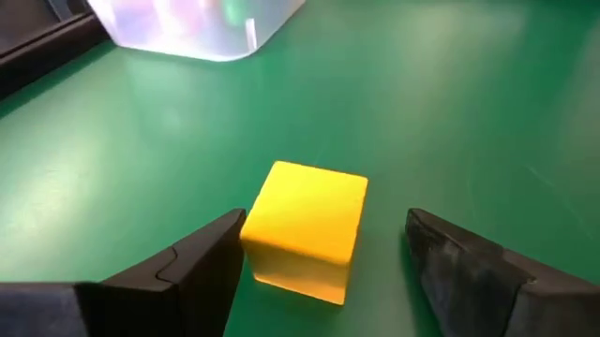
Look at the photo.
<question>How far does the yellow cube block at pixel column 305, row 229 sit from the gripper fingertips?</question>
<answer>0.034 m.</answer>
